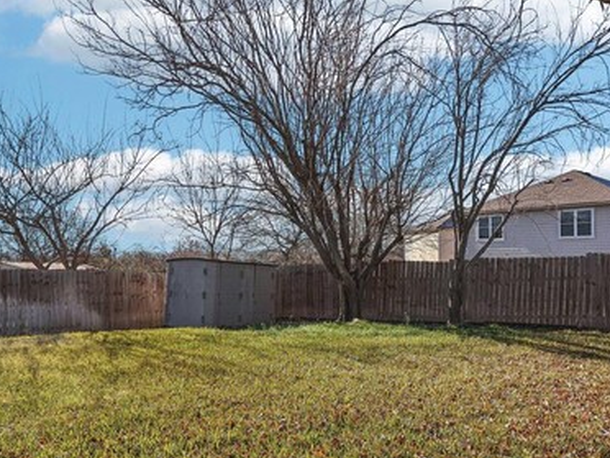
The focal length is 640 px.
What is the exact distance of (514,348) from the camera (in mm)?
9737

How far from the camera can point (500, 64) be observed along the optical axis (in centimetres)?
1316

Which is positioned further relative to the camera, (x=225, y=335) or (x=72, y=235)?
(x=72, y=235)

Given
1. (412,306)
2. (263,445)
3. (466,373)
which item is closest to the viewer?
(263,445)

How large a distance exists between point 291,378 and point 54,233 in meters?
15.5

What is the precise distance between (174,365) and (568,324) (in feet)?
33.6

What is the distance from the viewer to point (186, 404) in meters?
5.37

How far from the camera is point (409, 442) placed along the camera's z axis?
13.6 ft

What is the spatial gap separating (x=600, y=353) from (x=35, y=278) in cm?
1183

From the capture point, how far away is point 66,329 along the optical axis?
1524 centimetres

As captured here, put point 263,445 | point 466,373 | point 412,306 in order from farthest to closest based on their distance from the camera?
point 412,306
point 466,373
point 263,445

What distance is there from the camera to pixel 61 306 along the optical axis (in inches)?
601

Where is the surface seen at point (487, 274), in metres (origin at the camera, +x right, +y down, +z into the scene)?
(4.59, 1.15, 15.94)

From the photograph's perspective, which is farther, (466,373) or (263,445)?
(466,373)

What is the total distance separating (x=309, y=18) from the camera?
1346 cm

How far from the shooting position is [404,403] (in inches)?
213

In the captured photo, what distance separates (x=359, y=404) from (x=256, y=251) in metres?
22.8

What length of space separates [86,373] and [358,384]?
2.98 m

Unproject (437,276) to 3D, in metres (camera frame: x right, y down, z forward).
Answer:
(3.48, 1.26, 16.78)

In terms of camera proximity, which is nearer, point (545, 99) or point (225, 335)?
point (225, 335)

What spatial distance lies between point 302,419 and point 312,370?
2525 mm

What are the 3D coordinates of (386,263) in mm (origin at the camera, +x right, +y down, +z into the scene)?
(2223, 946, 17458)

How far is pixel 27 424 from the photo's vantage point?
4.73 metres
